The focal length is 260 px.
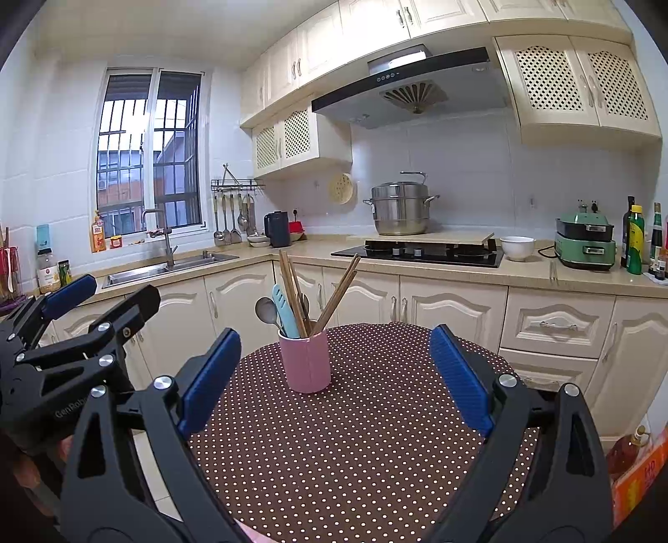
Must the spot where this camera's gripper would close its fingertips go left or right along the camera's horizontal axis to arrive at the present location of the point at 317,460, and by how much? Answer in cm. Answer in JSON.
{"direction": "left", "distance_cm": 2.3}

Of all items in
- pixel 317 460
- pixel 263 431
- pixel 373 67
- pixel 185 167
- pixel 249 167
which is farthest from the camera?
pixel 249 167

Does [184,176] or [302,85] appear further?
[184,176]

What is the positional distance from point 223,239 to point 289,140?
85.0 cm

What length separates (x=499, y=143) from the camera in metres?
1.015

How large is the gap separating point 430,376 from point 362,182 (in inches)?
56.04

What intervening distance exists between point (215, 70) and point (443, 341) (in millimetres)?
2355

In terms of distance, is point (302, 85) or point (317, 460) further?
point (302, 85)

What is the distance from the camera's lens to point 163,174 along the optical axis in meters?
1.497

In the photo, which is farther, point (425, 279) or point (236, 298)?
point (236, 298)

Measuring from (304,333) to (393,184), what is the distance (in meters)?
0.898

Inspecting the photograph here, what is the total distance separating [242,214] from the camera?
1878 mm

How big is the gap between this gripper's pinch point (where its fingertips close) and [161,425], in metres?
0.095

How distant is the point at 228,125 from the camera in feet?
5.636

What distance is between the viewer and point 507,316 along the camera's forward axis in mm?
679

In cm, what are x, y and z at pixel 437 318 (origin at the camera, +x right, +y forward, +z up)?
(36.6, 85.9, -21.7)

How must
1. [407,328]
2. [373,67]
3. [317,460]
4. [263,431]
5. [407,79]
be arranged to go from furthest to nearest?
[373,67] > [407,79] > [407,328] > [263,431] > [317,460]

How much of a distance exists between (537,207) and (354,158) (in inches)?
46.16

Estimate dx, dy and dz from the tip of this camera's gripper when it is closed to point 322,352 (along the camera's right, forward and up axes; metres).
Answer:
(-0.023, 0.270, -0.115)

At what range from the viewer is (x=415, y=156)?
1358 mm

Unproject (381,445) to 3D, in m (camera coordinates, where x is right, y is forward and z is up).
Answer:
(0.060, 0.269, -0.244)

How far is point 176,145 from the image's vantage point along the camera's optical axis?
1537 millimetres

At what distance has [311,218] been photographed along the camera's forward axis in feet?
6.629

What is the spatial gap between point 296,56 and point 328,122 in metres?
0.513

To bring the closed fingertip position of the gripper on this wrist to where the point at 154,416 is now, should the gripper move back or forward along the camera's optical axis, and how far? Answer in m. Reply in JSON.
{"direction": "back", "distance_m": 0.077}

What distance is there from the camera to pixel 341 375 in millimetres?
442

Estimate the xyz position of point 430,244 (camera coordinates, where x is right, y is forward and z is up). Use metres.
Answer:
(0.395, 1.026, 0.060)
